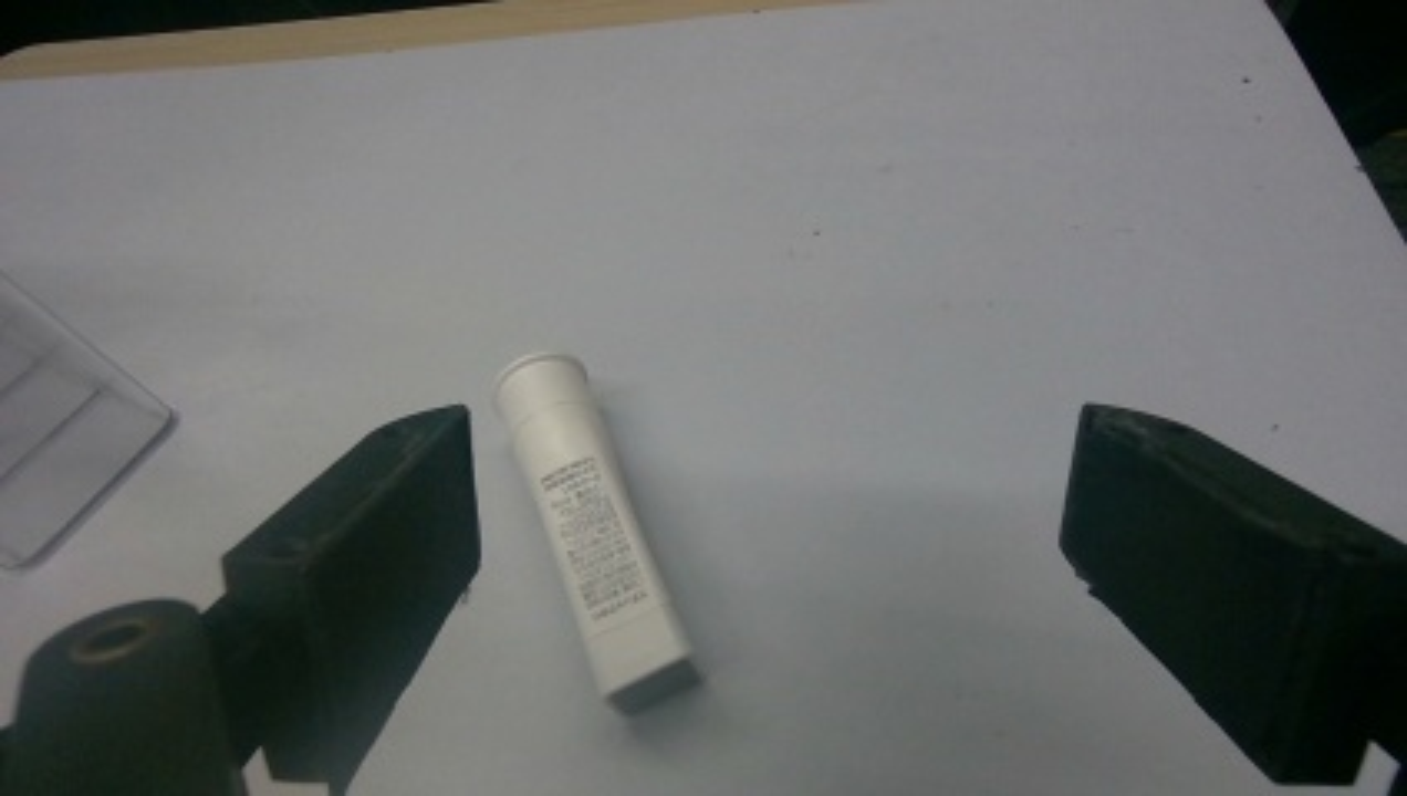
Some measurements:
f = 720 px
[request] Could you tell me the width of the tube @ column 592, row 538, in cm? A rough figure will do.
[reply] approx. 2cm
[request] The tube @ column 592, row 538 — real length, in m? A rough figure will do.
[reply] approx. 0.09m
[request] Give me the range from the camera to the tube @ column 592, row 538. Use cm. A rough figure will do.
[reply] approx. 16cm
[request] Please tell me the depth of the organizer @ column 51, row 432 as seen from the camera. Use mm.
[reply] approx. 244mm
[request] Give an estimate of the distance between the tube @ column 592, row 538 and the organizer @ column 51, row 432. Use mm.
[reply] approx. 217mm
